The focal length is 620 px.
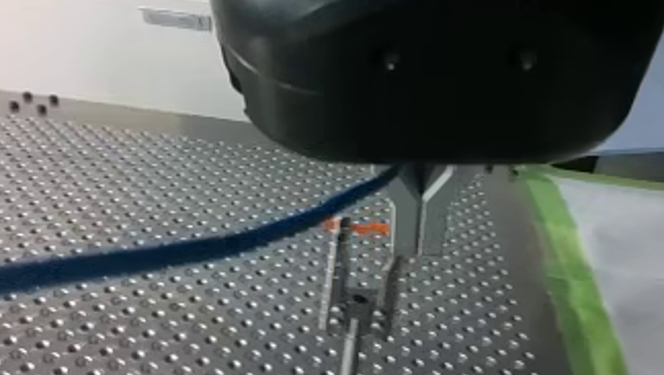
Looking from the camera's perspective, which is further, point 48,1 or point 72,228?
point 48,1

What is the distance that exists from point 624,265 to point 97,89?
3.307 feet

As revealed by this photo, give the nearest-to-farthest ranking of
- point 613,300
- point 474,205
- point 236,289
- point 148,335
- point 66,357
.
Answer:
point 66,357 → point 148,335 → point 236,289 → point 613,300 → point 474,205

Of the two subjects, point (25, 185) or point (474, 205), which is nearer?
point (25, 185)

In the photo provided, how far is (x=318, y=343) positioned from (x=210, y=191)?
220mm

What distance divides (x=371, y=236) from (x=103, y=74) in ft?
2.767

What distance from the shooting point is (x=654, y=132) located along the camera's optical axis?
738mm

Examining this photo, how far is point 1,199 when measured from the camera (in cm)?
54.6

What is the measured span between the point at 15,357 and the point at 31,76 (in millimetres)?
953

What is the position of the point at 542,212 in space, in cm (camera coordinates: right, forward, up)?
(21.4, 62.2, -2.5)

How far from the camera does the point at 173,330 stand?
423 mm

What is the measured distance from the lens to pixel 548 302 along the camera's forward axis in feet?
1.606

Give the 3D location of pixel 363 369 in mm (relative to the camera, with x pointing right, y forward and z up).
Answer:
(21, 405, -120)

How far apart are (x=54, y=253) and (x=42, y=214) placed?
61 mm

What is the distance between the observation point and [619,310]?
0.493 meters

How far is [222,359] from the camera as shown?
1.322 feet

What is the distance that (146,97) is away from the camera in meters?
1.223

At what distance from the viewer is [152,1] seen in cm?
113.8

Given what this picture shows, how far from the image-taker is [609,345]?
17.73 inches

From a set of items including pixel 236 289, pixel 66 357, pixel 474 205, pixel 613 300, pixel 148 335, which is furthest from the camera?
pixel 474 205

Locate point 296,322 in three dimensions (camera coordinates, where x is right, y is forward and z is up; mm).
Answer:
(-25, 441, -96)

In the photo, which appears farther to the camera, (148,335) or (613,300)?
(613,300)

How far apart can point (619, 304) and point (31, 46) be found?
110.3 centimetres
